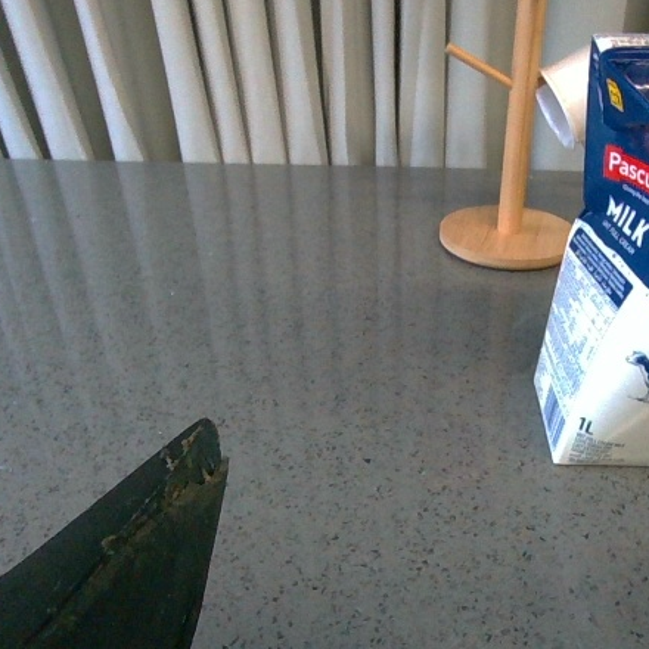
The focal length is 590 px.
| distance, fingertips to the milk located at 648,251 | 17.6 centimeters |
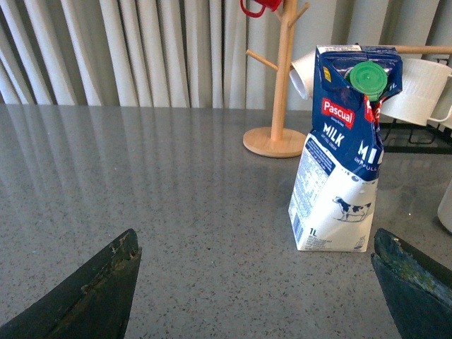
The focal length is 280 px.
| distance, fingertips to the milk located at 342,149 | 17.7 centimeters |
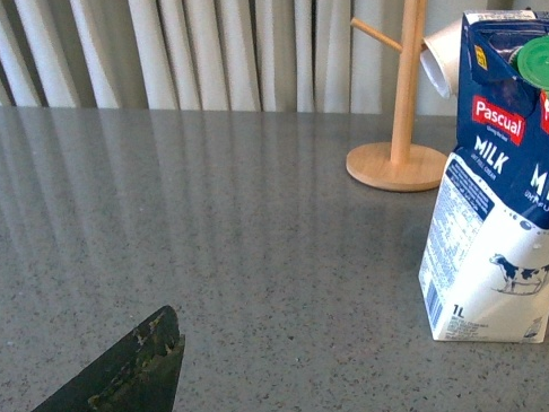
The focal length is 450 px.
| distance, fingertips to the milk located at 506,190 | 17.2 centimeters |
